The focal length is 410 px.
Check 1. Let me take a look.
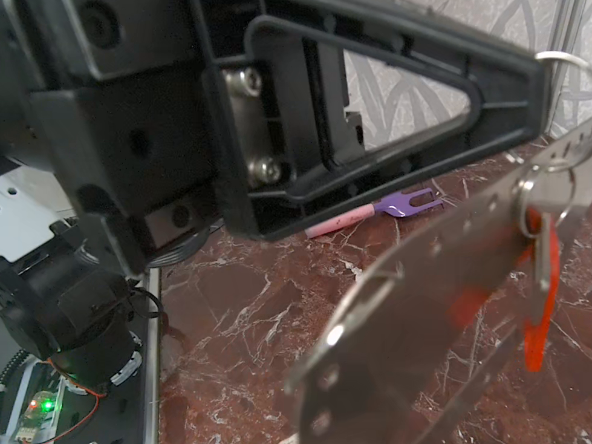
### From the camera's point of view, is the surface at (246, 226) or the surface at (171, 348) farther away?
The surface at (171, 348).

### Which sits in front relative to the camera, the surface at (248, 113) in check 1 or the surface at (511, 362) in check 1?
The surface at (248, 113) in check 1.

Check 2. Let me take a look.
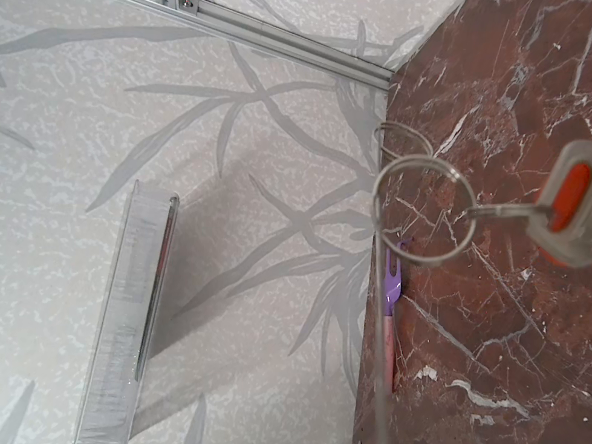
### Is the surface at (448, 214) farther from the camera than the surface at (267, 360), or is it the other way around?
The surface at (267, 360).

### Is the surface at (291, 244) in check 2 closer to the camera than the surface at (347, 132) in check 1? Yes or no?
No.

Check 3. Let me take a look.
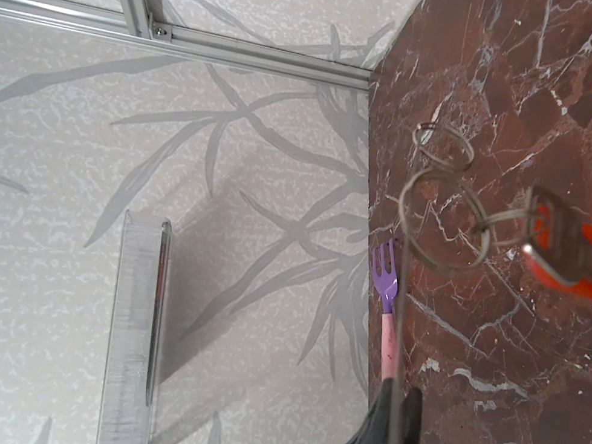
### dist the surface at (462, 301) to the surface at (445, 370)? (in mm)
Around 83 millimeters.

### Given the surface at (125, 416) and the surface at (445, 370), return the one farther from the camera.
The surface at (125, 416).

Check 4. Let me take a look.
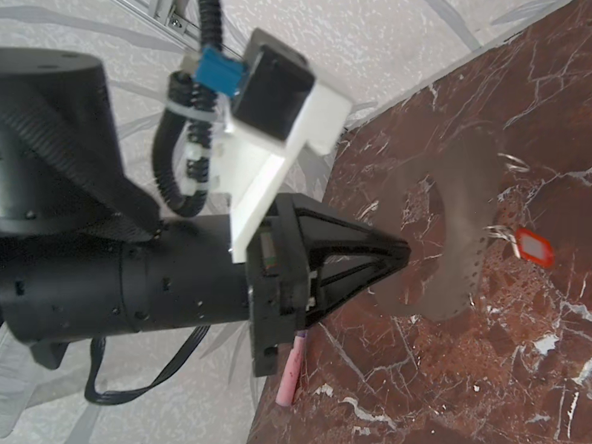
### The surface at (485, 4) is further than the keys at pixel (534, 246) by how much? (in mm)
Around 182 millimeters.

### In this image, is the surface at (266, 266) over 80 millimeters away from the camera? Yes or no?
Yes.

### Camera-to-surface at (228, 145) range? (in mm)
Around 194 millimeters.

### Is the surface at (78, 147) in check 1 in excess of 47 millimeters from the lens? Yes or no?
Yes.

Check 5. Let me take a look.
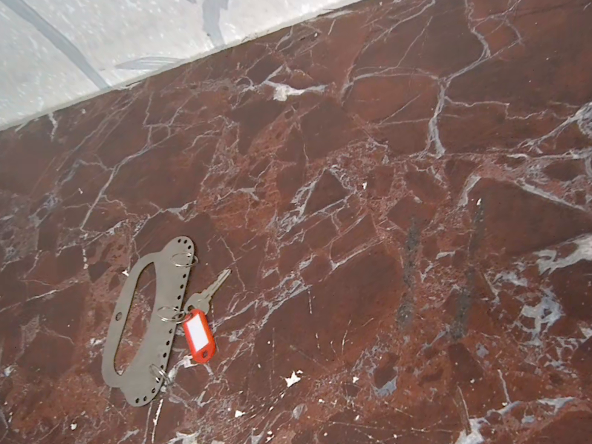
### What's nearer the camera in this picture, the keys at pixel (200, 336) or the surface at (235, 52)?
The keys at pixel (200, 336).

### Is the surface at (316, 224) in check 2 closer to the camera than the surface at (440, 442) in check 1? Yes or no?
No.

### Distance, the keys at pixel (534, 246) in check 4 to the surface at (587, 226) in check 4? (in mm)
Around 50 millimeters.

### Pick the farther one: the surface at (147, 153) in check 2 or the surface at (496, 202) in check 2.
The surface at (147, 153) in check 2.

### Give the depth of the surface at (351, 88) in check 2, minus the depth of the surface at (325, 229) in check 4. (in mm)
584 millimeters.

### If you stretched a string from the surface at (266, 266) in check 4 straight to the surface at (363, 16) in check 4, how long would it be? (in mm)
Around 562 millimeters.

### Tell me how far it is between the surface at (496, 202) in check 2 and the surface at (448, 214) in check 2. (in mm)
Around 85 millimeters.

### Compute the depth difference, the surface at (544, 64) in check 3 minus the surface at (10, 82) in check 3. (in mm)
Around -407 millimeters.

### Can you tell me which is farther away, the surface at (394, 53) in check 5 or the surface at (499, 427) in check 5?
The surface at (394, 53) in check 5.

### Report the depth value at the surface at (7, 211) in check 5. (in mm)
Around 622 millimeters.

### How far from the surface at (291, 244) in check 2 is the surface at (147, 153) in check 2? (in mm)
Around 266 millimeters.

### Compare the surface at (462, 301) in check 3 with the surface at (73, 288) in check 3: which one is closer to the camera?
The surface at (462, 301) in check 3.

